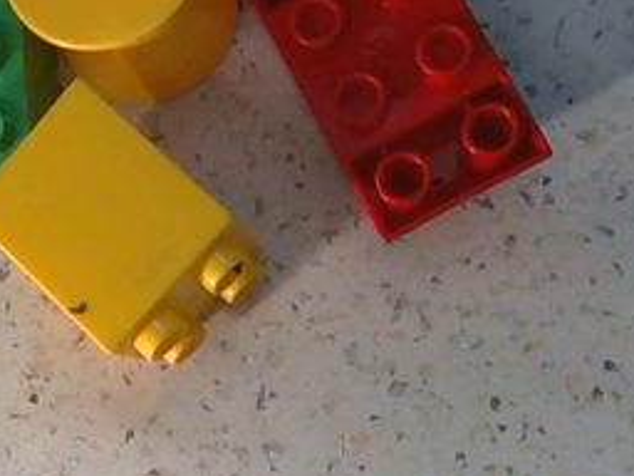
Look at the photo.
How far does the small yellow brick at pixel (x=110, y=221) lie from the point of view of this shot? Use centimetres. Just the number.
16.6
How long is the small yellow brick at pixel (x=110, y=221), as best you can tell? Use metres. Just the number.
0.047
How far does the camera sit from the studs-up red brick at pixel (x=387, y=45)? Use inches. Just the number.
6.7
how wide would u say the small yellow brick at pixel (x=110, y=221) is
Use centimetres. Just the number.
3.1
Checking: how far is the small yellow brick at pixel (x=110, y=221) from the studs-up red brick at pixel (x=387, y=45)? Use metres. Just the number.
0.058
